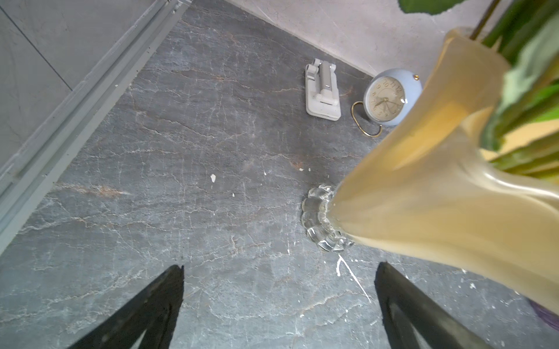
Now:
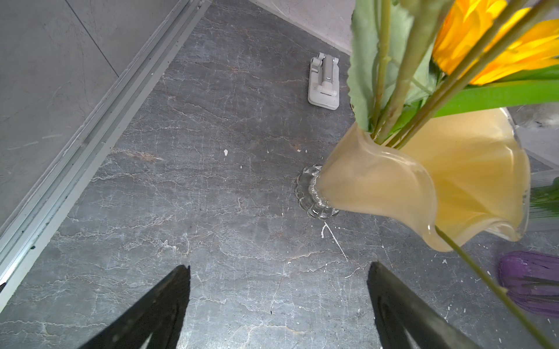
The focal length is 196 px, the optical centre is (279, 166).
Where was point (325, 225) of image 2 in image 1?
[340, 259]
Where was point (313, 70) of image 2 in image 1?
[309, 77]
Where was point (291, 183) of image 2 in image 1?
[295, 211]
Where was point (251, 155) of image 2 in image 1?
[245, 179]
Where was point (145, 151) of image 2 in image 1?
[103, 184]
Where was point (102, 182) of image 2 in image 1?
[37, 234]
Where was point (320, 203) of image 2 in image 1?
[334, 233]
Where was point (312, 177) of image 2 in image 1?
[320, 201]
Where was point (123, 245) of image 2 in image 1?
[66, 327]
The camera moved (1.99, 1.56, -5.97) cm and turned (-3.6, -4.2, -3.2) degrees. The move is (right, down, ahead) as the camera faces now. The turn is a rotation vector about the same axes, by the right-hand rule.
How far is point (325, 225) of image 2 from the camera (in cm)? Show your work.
In image 1: (340, 259)
Lens distortion: small, but non-square pixels can throw off triangulation
Depth ≈ 33.2 cm
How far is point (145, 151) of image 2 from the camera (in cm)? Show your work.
In image 1: (103, 184)
Lens distortion: small
Corrected for the turn = (103, 184) rotated by (3.6, 4.2, 3.2) degrees = (127, 162)
Shift in x = 127 − 145 = -18 px
Pixels from centre = 127 − 279 = -152 px
Depth = (focal length × move right − pixels from centre × move ahead) / shift = (196 × 1.99 − (-152) × (-5.97)) / (-18) = (390.04 − 907.44) / (-18) = -517.4 / (-18) = 28.7 cm
